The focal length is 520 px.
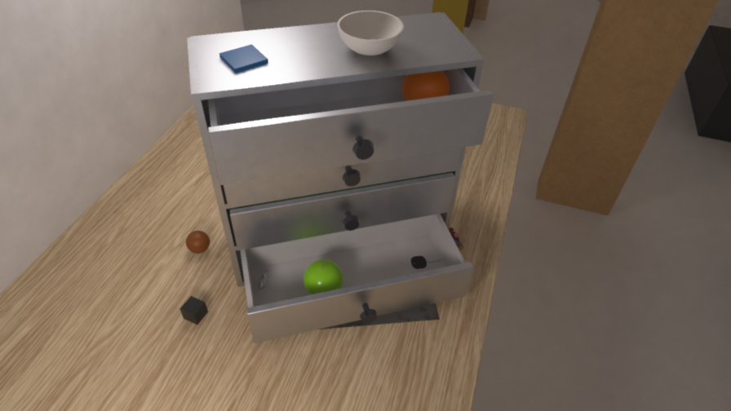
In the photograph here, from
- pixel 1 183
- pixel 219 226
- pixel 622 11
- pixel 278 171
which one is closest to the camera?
pixel 278 171

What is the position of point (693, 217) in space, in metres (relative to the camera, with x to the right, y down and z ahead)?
(1.354, 0.049, 2.139)

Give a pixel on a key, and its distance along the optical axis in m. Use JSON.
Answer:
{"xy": [421, 262], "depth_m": 0.952}

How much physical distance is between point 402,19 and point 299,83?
235mm

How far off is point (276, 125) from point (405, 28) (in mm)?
287

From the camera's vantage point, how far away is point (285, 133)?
635 mm

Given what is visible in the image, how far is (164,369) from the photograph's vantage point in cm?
80.5

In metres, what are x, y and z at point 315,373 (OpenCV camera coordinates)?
(-0.078, 0.263, 0.807)

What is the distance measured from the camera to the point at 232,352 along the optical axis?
82.8cm

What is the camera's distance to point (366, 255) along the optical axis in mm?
963

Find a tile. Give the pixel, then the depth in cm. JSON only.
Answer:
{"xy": [243, 58], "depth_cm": 69.3}

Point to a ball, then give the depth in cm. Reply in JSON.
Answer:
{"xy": [197, 241], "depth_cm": 94.3}

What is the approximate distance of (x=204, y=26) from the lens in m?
1.280

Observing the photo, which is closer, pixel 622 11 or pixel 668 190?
pixel 622 11

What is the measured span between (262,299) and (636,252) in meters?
1.648

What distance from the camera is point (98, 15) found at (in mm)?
953

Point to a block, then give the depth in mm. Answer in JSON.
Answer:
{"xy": [193, 310], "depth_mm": 849}

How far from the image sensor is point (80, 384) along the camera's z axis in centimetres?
78.4

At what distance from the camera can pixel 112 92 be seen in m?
1.036

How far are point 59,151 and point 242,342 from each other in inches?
19.34

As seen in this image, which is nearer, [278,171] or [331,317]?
[278,171]
